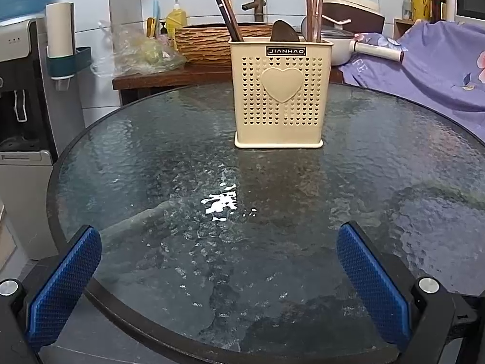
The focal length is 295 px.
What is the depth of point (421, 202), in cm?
28.7
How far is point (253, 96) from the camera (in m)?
0.401
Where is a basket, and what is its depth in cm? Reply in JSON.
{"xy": [206, 42], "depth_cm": 94.5}
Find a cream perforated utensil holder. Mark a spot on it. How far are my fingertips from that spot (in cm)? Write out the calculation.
Where the fingertips would meet: at (220, 217), depth ≈ 13.1 cm
Cream perforated utensil holder: at (278, 95), depth ≈ 39.5 cm
Ahead = object depth − fingertip depth = 39.5 − 13.1 = 26.4 cm
Right of the fingertips ≈ 8.0 cm
Down from the fingertips ≈ -9.6 cm
Total distance = √(ahead² + right² + down²) = √(26.4² + 8.0² + (-9.6)²) = 29.2 cm
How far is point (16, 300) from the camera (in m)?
0.060
